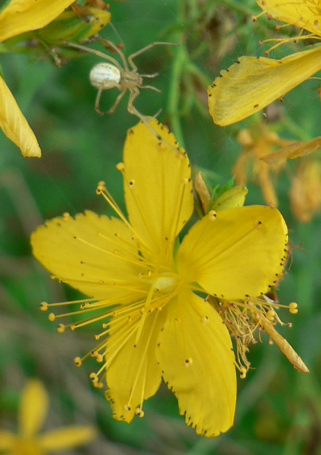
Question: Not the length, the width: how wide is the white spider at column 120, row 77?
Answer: It measures about 1.0 centimetres.

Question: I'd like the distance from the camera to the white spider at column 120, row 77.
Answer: Maybe 7.7 centimetres.

